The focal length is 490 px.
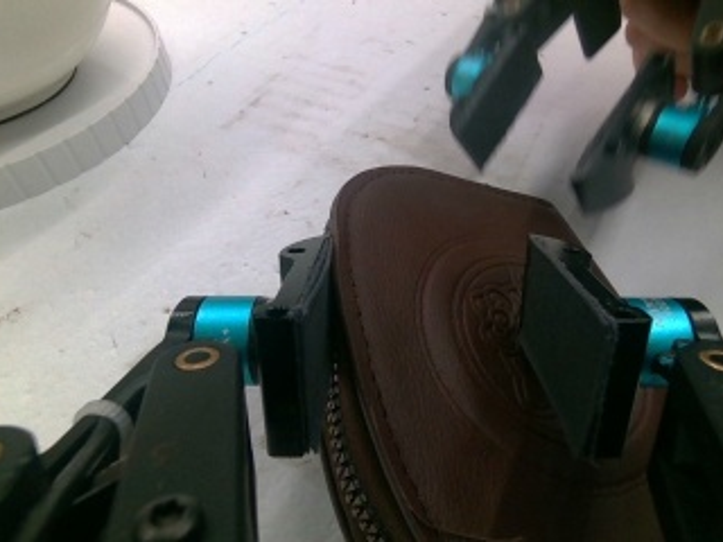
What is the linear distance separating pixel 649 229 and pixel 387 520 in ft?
0.524

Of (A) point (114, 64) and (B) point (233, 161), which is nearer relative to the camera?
(B) point (233, 161)

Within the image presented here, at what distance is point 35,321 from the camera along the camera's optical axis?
6.04 inches

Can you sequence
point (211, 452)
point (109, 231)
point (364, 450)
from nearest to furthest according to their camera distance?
point (211, 452) < point (364, 450) < point (109, 231)

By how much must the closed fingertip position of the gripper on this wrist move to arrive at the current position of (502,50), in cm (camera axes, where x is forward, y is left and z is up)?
(1.5, -2.2, 6.6)

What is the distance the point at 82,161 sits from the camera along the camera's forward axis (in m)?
0.193

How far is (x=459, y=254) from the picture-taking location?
11.3 centimetres

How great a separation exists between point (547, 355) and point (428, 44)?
22.4 cm

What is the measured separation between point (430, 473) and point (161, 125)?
19.4 centimetres

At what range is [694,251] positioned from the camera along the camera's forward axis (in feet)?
0.565

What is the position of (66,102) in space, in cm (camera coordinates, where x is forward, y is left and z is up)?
(20.1, 11.7, 6.7)

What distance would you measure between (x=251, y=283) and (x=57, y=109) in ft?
0.372

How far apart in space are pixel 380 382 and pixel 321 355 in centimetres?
1.1

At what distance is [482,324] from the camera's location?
10.0cm

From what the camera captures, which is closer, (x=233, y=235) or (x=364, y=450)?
(x=364, y=450)

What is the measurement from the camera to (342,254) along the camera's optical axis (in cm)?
10.0

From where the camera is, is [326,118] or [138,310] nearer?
[138,310]

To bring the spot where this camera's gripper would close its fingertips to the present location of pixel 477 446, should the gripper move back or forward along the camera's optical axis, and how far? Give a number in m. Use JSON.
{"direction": "back", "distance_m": 0.031}

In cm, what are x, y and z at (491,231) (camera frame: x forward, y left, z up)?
(12.7, -3.4, 1.0)

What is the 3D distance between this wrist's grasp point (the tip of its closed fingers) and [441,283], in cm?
1.1

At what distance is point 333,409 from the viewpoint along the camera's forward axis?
0.278 feet

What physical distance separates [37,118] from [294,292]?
17.3 cm

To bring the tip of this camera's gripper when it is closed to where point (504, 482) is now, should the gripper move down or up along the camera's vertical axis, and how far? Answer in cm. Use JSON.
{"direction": "down", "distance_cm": 2.7}

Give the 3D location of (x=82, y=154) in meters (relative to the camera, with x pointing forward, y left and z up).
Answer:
(0.192, 0.106, 0.045)

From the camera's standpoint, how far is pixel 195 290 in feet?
0.526

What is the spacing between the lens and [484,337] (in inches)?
3.83

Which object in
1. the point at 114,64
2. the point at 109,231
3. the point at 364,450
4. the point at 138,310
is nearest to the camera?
the point at 364,450
